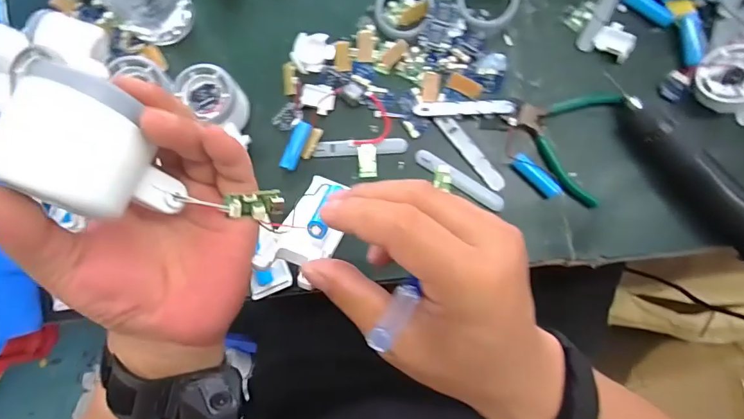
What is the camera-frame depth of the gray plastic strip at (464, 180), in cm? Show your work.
Edges: (415, 153), (503, 209)
Real size across the view ≈ 10.2 cm
Size in pixels = √((503 - 415)² + (209 - 153)²) = 104 px
Focal length ≈ 440 px
Distance = focal length × real size / size in pixels = 440 × 10.2 / 104 = 43.2 cm
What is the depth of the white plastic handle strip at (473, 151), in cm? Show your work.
Edges: (441, 118), (502, 191)
Real size across the view ≈ 9.2 cm
Size in pixels = √((502 - 441)² + (191 - 118)²) = 95 px
Distance = focal length × real size / size in pixels = 440 × 9.2 / 95 = 42.6 cm
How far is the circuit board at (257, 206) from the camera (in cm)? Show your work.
Edges: (222, 208), (284, 204)
Real size across the view ≈ 3.4 cm
Size in pixels = √((284 - 222)² + (208 - 204)²) = 62 px
Distance = focal length × real size / size in pixels = 440 × 3.4 / 62 = 24.1 cm
